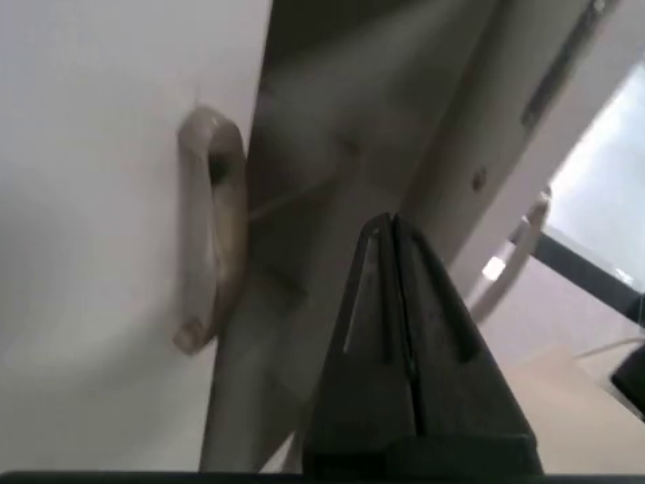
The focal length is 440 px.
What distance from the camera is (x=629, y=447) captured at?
229 mm

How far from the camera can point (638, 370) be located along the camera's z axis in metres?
0.274

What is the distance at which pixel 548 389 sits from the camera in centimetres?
25.8

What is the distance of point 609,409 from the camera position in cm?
24.4

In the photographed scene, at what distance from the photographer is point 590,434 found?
235mm

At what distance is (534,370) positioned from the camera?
269 mm

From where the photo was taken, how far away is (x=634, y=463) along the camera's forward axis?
225 millimetres
